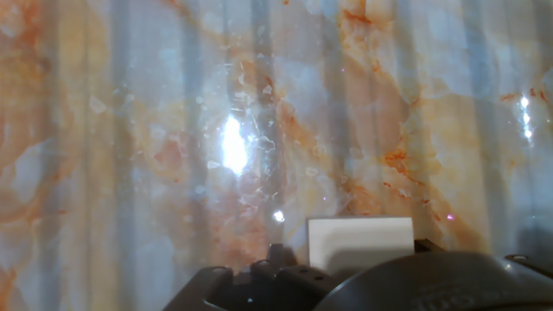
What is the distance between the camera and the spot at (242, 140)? Its depth is about 24.4 centimetres.
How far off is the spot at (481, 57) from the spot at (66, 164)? approx 26.8 centimetres
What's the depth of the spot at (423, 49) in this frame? I'd estimate 24.9 centimetres.
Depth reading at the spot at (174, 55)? Around 25.0 centimetres.
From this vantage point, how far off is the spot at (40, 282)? Depth: 23.5 centimetres.
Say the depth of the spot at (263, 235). The spot at (263, 235) sits about 23.8 centimetres away.
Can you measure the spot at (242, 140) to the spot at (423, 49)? approx 12.9 centimetres
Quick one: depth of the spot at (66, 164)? It's 24.2 centimetres away.
